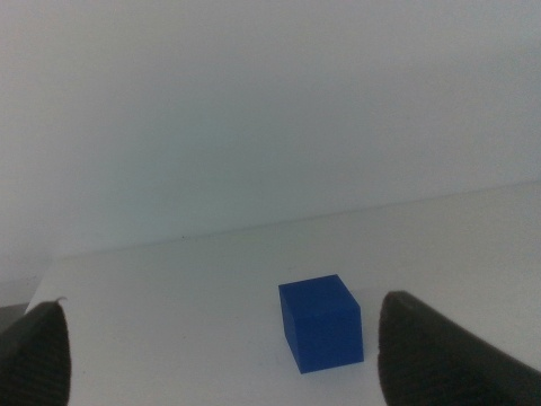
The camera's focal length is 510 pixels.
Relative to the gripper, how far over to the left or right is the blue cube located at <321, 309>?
To be in line with the blue cube located at <321, 309>, the fingertips should slide 8.1 cm right.
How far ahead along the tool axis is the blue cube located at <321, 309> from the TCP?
Along where the gripper points, the separation between its tips and the blue cube located at <321, 309> is 22.4 cm.
